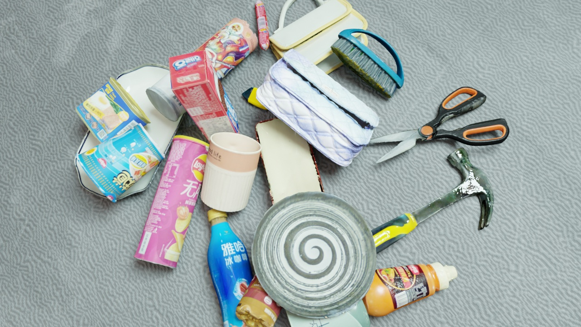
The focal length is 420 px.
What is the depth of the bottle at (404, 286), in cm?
62.2
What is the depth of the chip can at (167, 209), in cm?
69.5
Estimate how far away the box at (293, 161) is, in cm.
68.7
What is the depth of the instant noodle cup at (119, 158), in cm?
68.2
